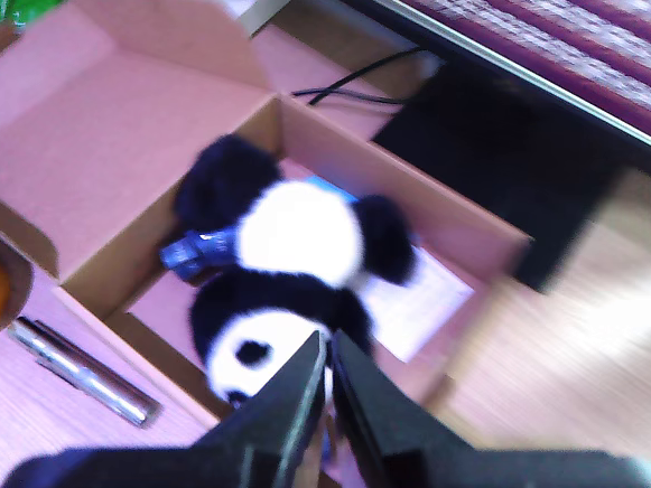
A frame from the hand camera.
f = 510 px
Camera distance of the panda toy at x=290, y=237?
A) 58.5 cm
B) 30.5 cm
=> B
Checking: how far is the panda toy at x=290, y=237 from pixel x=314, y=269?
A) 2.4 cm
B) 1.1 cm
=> A
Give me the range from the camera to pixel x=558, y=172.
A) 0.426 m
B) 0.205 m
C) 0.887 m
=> A
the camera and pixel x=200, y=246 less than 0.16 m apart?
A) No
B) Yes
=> A
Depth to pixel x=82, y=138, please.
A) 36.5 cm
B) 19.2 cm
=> A
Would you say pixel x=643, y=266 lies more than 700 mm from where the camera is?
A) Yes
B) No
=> B
